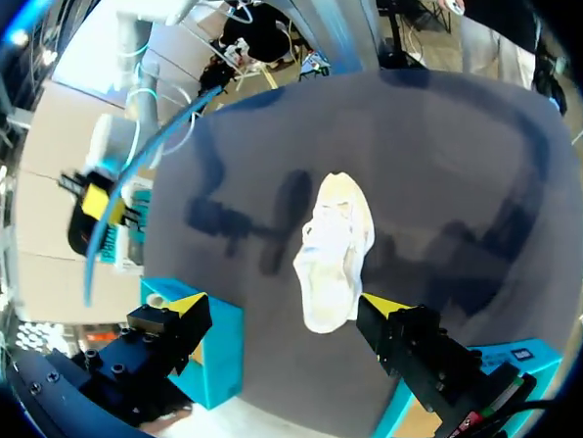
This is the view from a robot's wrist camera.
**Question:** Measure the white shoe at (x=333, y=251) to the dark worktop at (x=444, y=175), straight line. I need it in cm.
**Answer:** 28.2

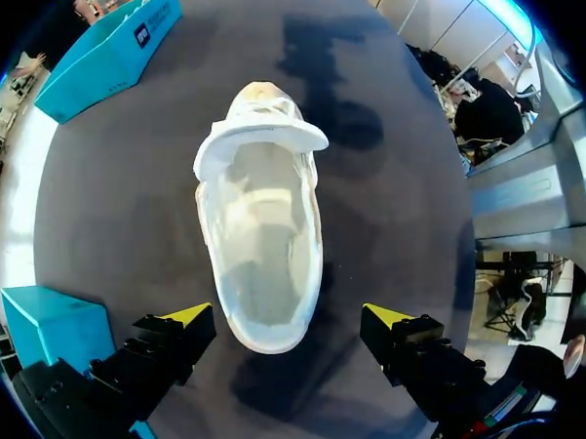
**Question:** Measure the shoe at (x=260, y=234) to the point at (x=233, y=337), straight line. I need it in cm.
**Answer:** 13.2

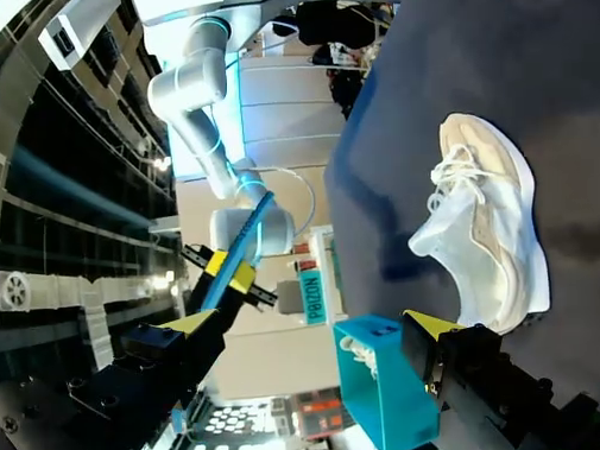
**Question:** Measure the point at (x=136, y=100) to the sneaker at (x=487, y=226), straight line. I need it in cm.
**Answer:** 715.3

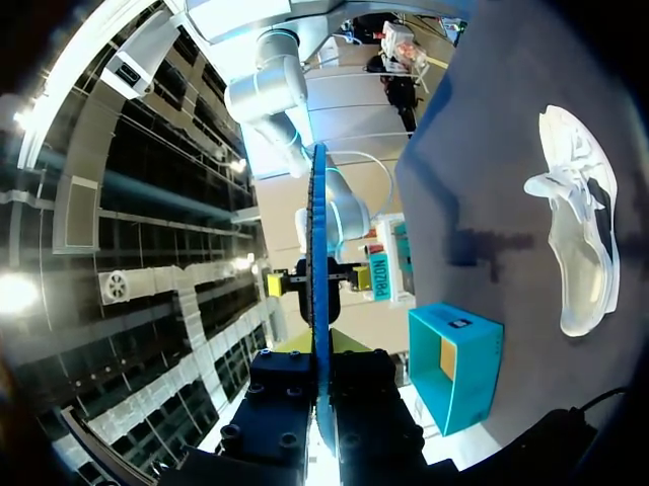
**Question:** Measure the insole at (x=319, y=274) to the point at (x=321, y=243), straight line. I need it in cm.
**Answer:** 1.4

